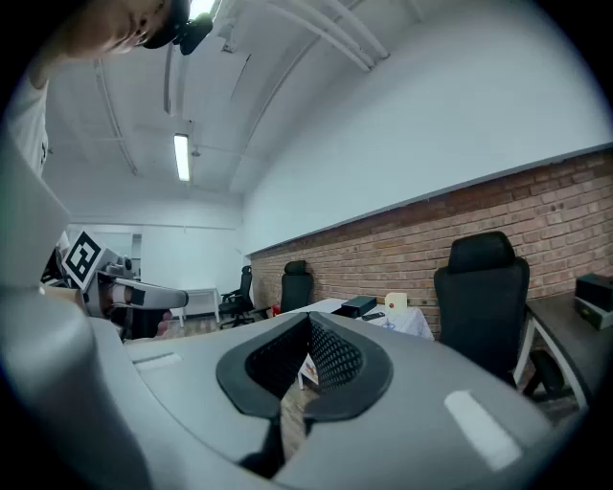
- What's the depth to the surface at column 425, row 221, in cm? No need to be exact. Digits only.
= 75
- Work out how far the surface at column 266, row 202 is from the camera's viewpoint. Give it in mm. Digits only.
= 2381
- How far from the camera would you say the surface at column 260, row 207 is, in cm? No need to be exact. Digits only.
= 263
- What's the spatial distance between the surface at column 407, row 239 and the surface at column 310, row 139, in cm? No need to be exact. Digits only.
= 145
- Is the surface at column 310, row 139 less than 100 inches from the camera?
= yes
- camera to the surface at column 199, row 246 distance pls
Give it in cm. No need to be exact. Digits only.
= 298
